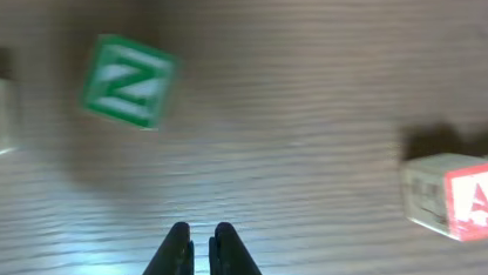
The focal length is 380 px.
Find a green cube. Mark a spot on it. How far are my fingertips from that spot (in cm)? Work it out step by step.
Where the fingertips would meet: pixel (194, 245), depth: about 9.5 cm
Green cube: pixel (129, 79), depth: about 14.1 cm
Ahead = object depth - fingertip depth = 14.1 - 9.5 = 4.6 cm
Right of the fingertips: about -2.5 cm
Down from the fingertips: about -4.5 cm
Total distance = sqrt(ahead^2 + right^2 + down^2) = sqrt(4.6^2 + (-2.5)^2 + (-4.5)^2) = 6.9 cm
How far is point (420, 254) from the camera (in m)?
0.193
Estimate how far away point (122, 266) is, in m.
0.171
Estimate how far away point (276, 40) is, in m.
0.181
